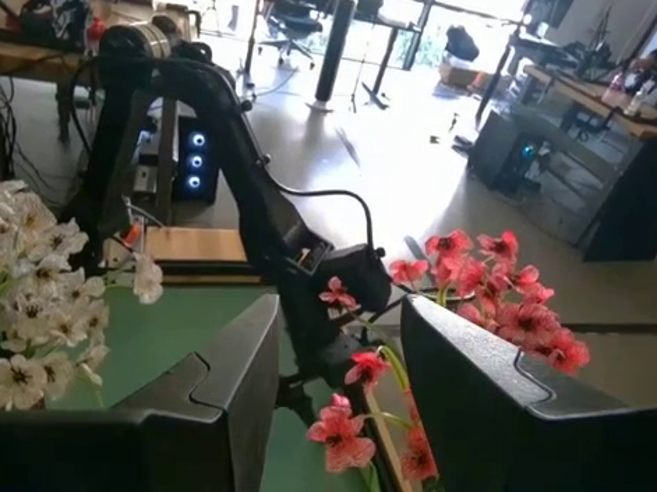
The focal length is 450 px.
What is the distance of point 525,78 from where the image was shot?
3668mm

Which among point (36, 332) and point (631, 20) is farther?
point (631, 20)

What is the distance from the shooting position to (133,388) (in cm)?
57.3

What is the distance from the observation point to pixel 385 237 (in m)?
2.664

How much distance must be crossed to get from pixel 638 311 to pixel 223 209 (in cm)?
250.5

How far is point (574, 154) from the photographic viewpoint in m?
3.241

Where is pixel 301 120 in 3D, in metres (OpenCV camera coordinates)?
(-0.228, -1.065, 3.829)

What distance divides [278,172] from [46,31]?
1.814 meters

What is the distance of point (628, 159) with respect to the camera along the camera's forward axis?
9.407ft

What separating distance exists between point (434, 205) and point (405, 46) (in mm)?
2176

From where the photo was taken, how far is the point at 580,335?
2.475m

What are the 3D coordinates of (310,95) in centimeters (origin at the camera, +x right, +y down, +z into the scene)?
(-17.8, -144.1, 431.7)

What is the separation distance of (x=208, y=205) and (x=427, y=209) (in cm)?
147.8

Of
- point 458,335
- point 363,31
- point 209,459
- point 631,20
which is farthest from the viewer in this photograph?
point 363,31

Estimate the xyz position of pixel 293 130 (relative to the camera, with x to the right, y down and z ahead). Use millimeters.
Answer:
(-284, -933, 3638)

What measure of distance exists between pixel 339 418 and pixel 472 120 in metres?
4.511

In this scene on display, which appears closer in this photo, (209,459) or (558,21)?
(209,459)

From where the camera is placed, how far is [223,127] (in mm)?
460

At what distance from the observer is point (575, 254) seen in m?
3.182

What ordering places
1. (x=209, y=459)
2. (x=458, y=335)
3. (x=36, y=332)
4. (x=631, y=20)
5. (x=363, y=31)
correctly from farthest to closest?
(x=363, y=31)
(x=631, y=20)
(x=36, y=332)
(x=458, y=335)
(x=209, y=459)

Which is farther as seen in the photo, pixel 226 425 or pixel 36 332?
pixel 36 332

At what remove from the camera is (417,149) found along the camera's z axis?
3.917 m

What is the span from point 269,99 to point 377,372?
408.8cm
